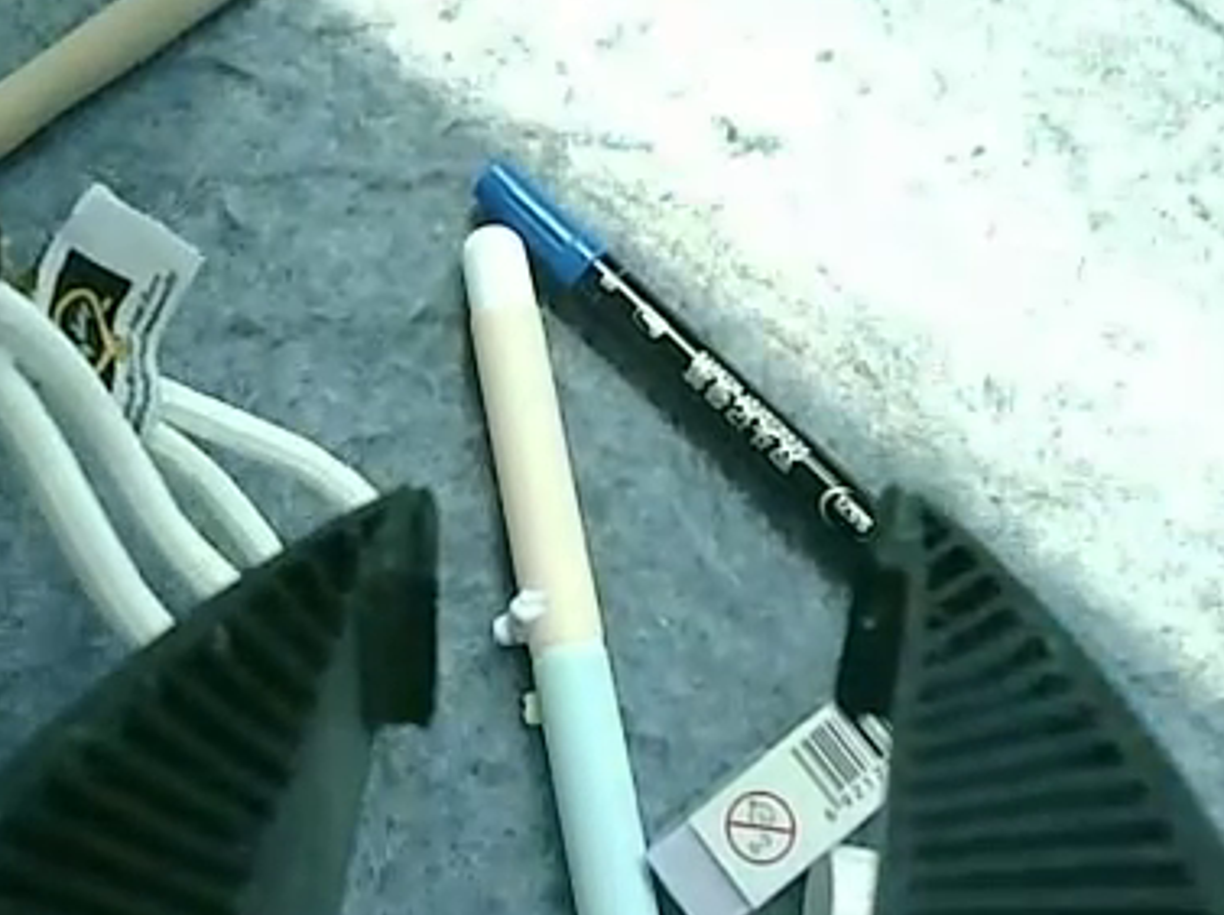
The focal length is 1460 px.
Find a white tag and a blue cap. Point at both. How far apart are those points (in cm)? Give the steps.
White tag: pixel (810, 790), depth ≈ 20.8 cm
Blue cap: pixel (563, 248), depth ≈ 24.7 cm
Offset across the image ≈ 8.4 cm
Depth offset = 24.7 - 20.8 = 3.9 cm
Distance = √(offset across the image² + depth offset²) = √(8.4² + 3.9²) = 9.3 cm
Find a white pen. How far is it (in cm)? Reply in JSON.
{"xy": [550, 614], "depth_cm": 22.4}
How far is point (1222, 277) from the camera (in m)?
0.262
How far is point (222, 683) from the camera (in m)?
0.100
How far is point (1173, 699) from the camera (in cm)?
23.5
